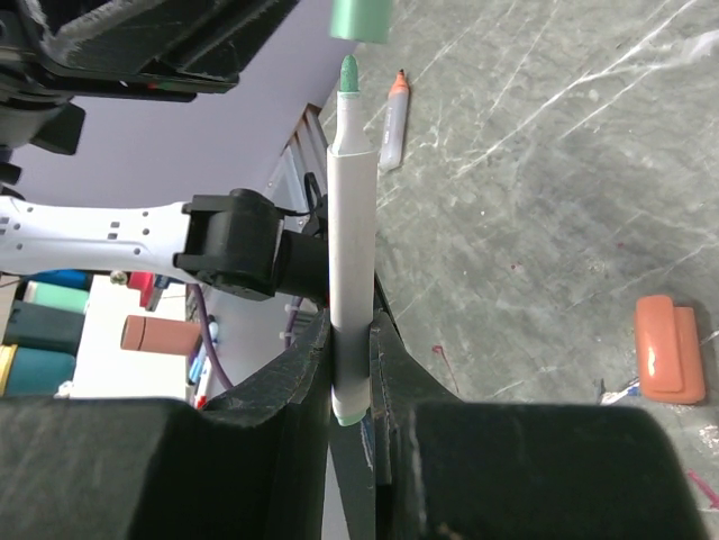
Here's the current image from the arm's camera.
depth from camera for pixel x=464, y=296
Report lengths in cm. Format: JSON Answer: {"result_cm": 31.3}
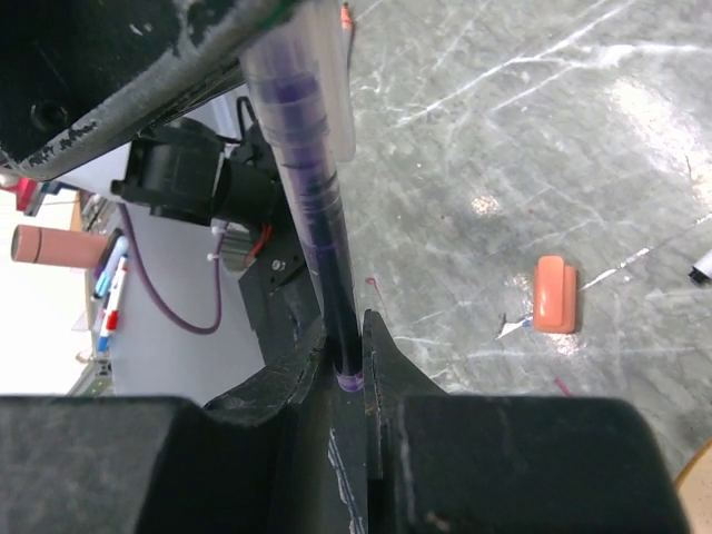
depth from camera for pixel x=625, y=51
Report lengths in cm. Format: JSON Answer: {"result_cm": 26.1}
